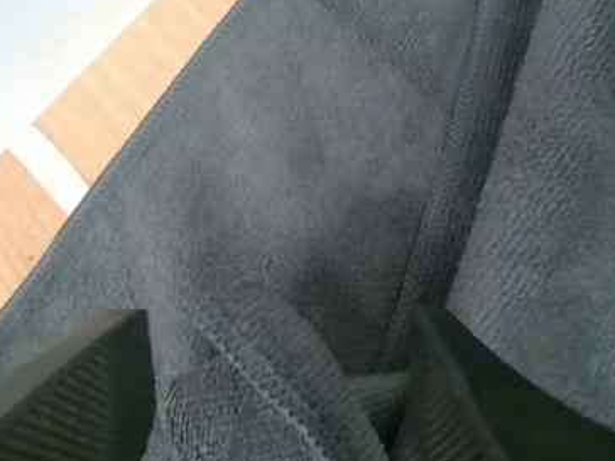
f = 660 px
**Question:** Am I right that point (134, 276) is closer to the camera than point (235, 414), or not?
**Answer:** No

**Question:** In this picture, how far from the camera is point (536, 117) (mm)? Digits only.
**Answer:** 159

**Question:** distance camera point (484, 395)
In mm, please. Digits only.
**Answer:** 80

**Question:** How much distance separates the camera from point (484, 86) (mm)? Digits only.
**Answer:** 189

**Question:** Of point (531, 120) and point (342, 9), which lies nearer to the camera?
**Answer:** point (531, 120)

